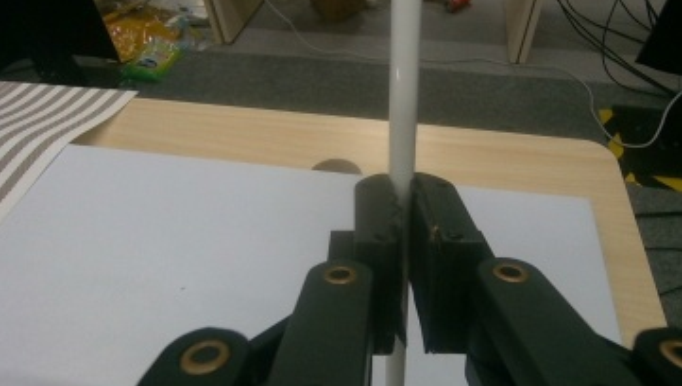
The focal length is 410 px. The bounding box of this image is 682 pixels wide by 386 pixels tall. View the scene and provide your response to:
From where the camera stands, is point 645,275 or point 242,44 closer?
point 645,275

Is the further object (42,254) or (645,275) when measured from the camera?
(42,254)

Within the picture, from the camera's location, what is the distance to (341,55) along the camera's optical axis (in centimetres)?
164.6

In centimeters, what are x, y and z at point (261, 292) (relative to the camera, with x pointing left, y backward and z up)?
(5.3, -28.3, -6.7)

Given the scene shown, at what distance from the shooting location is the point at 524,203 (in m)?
0.311

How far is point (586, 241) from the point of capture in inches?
11.24

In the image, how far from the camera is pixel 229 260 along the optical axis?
0.986ft

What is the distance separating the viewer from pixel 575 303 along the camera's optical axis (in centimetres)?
25.8

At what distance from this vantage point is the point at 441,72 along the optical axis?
1.536 metres

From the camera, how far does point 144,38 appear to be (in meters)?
1.736

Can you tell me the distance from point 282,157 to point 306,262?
0.130 m

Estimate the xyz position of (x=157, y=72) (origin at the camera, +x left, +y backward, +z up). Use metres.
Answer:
(0.702, -1.598, 0.462)

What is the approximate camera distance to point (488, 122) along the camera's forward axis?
1345mm

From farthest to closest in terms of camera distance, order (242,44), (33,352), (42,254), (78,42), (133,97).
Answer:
(242,44)
(78,42)
(133,97)
(42,254)
(33,352)

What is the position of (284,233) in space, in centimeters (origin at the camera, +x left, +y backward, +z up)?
(4.2, -31.1, -3.0)

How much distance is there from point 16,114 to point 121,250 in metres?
0.264

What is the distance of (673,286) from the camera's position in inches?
36.35

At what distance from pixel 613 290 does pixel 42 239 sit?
42.4 centimetres

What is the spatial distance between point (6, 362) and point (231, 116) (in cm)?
26.6

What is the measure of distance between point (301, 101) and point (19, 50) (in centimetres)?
93.0

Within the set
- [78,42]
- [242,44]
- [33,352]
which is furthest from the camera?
[242,44]

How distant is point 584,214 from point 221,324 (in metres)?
0.270

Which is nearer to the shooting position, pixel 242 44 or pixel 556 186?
pixel 556 186
